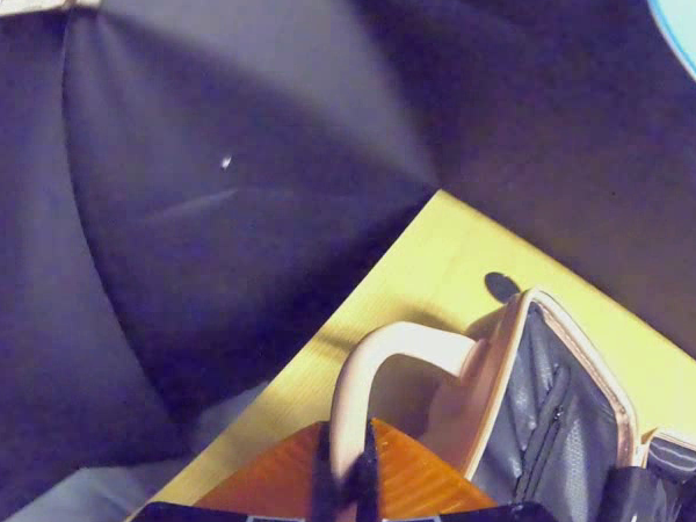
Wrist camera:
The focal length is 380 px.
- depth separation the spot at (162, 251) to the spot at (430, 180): 3.2 inches
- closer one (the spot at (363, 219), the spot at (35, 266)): the spot at (35, 266)
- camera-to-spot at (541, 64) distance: 10.7 inches
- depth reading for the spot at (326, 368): 10.5 inches
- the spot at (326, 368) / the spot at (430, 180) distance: 13.5 inches
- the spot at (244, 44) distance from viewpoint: 11.9 inches
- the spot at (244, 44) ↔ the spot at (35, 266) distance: 13.4 inches
